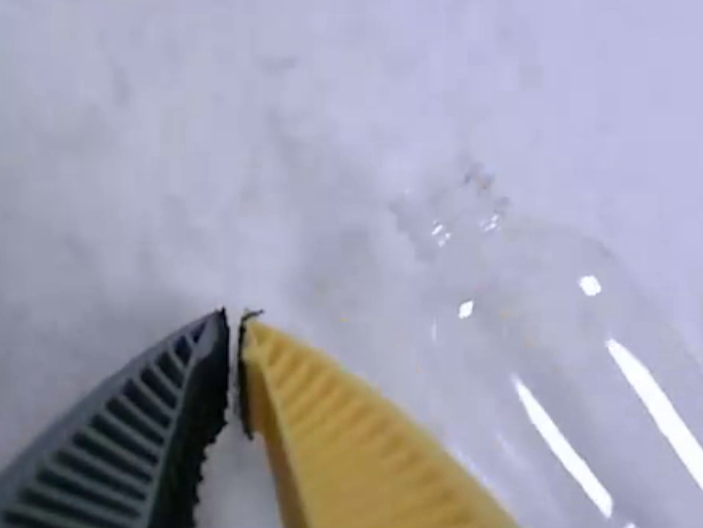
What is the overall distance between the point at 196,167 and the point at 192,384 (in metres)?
0.049

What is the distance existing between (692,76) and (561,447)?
12.2cm

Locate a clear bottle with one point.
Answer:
(577, 412)

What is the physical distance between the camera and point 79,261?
129 millimetres

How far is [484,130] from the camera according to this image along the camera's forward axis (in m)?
0.178

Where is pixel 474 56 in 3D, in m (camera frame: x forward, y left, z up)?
(0.183, -0.031, 0.052)

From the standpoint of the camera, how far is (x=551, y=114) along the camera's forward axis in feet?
0.625

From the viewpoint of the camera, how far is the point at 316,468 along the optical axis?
9.8 cm

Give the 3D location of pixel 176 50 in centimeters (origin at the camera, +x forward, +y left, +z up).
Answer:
(14.5, 3.6, 4.4)

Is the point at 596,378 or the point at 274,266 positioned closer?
the point at 274,266

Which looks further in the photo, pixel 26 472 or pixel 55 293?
pixel 55 293

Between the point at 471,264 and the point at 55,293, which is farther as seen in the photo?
the point at 471,264

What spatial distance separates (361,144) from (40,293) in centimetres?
7.5

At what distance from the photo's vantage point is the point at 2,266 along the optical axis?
0.123 metres

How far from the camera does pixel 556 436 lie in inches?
6.72

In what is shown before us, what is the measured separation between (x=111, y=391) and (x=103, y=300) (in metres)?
0.030

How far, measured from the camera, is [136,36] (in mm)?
141

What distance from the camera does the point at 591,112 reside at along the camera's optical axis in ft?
0.649
